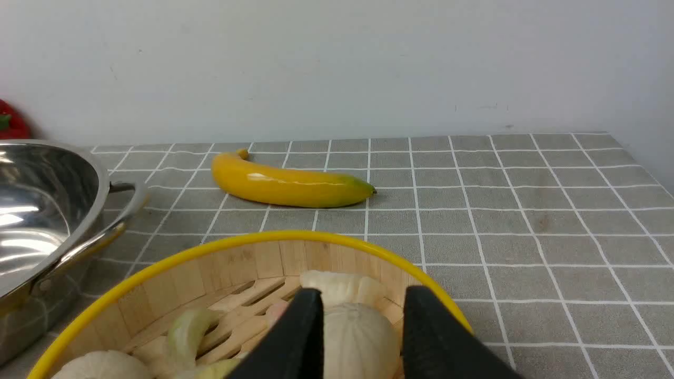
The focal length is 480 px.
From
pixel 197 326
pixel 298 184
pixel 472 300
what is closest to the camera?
pixel 197 326

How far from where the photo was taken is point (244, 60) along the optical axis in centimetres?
54.5

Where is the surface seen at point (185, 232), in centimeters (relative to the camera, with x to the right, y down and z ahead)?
(-15.0, 3.2, 44.4)

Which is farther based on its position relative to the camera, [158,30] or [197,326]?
[158,30]

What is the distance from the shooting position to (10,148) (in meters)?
0.437

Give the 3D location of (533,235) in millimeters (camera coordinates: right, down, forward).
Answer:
(159, 32, 410)

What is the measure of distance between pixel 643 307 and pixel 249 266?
278 mm

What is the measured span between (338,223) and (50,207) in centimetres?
26.8

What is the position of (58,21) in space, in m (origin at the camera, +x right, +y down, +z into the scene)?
(-0.316, -0.194, 0.525)

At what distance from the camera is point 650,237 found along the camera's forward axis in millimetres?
395

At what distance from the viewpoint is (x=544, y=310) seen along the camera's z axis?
0.337m

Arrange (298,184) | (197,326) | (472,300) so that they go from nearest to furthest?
(197,326) < (472,300) < (298,184)

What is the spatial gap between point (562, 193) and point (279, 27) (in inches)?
13.36

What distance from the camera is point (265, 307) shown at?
33.2 centimetres

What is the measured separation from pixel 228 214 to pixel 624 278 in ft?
1.120

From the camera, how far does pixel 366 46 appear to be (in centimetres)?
53.1

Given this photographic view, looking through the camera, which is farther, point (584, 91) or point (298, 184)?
point (584, 91)

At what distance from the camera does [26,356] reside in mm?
330

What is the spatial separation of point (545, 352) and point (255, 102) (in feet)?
1.366

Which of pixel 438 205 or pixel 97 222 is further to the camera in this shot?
pixel 438 205

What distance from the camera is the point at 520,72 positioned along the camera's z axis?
0.542 m

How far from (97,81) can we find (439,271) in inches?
17.87

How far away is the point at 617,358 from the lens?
298 millimetres
